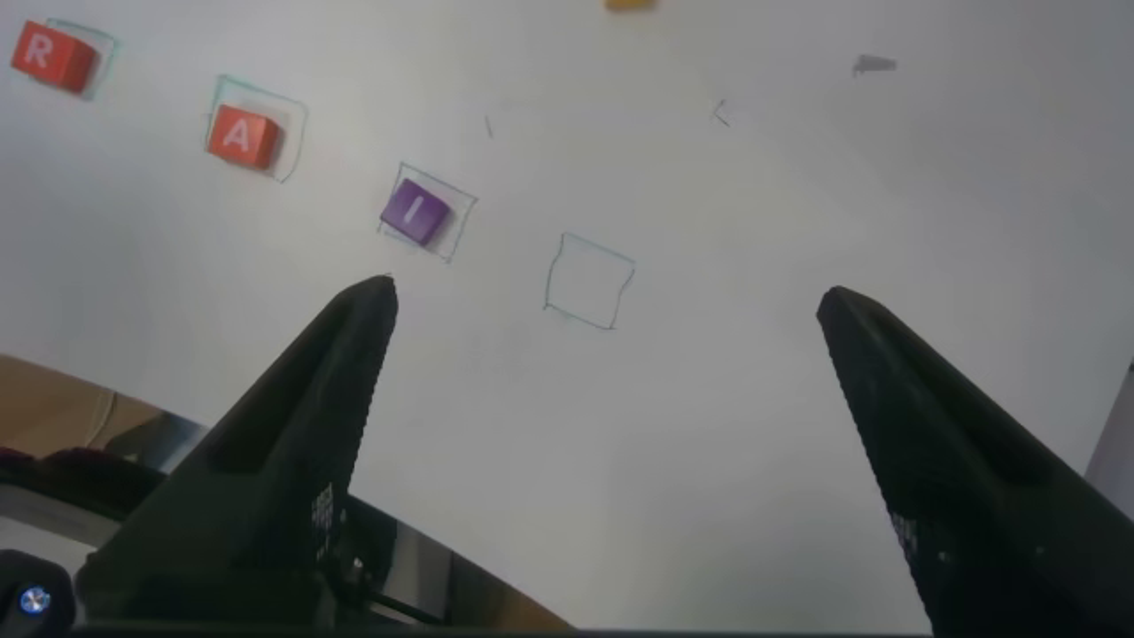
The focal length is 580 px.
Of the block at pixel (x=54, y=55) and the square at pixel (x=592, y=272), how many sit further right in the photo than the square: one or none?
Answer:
none
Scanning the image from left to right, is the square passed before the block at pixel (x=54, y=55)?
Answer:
no
